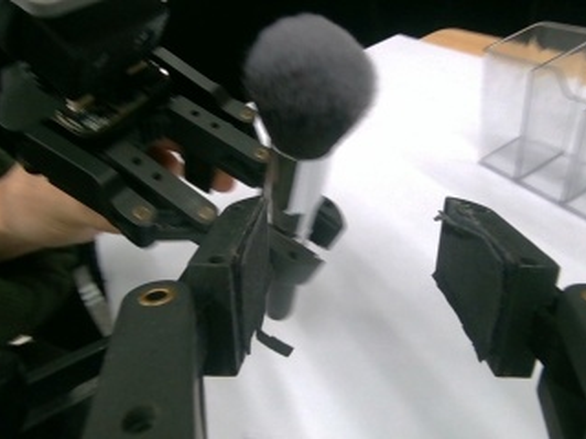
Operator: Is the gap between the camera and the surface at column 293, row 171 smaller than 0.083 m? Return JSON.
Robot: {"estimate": false}
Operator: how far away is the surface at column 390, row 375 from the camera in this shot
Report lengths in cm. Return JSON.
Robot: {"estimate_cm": 22.7}
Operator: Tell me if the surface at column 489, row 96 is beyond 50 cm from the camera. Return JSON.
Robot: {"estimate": false}
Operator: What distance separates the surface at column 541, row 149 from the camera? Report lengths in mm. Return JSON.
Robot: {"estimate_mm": 272}
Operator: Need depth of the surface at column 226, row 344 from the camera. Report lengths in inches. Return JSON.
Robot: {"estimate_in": 2.9}
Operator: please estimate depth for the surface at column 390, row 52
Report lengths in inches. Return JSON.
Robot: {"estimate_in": 22.2}
